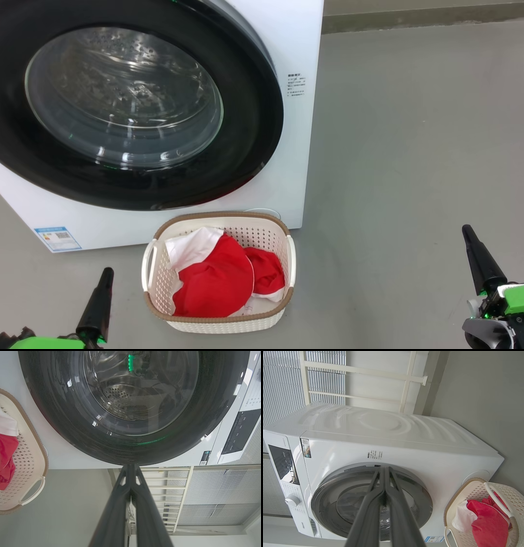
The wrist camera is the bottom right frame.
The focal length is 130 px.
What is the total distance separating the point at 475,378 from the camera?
68.7 centimetres

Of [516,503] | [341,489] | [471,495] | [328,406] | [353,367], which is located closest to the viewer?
[516,503]

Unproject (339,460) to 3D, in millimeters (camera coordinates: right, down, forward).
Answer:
(-178, 36, 416)

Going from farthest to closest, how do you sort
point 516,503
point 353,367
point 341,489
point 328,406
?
point 353,367 > point 328,406 > point 341,489 > point 516,503

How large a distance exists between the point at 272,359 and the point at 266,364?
0.240ft

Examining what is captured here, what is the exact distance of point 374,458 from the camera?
42.5 centimetres

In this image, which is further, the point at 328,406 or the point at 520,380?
the point at 328,406

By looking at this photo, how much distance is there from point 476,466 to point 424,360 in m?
1.006

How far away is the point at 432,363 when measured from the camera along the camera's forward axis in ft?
3.289

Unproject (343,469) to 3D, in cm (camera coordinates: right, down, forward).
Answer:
(-17.0, 6.6, 42.4)

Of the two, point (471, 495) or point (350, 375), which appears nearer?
point (471, 495)

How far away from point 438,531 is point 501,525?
0.367 meters

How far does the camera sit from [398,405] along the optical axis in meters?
1.220

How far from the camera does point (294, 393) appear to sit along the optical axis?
106.3cm

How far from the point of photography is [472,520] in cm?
54.0

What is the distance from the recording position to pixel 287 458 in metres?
0.407

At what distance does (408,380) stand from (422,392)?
15.1 cm

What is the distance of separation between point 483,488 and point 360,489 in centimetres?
44.2

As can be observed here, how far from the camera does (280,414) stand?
3.695ft

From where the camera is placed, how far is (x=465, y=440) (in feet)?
1.758

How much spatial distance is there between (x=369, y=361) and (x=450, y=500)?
3.651ft

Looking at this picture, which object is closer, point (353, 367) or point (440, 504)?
point (440, 504)

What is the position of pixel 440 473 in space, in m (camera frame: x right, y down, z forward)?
(0.160, 0.084, 0.484)
